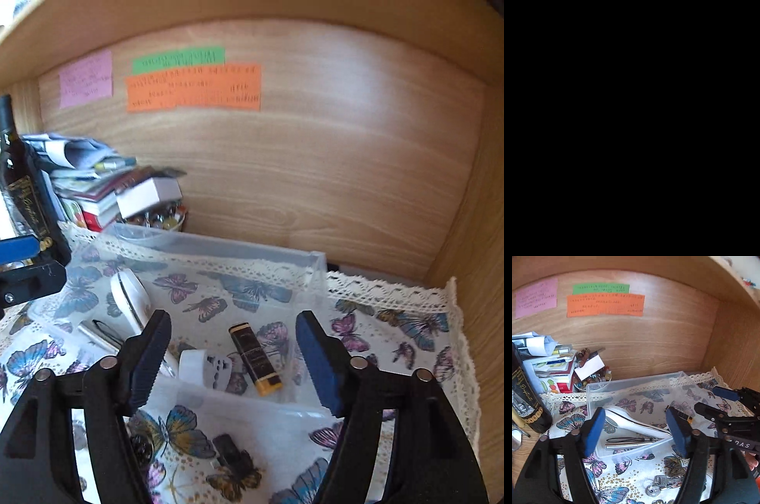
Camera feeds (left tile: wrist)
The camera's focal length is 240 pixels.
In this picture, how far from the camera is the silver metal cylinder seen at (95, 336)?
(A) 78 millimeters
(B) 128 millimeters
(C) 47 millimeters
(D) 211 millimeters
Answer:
D
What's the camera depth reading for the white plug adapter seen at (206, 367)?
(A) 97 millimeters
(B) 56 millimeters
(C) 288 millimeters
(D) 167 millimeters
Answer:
D
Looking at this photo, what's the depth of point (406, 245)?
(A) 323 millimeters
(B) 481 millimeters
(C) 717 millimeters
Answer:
A
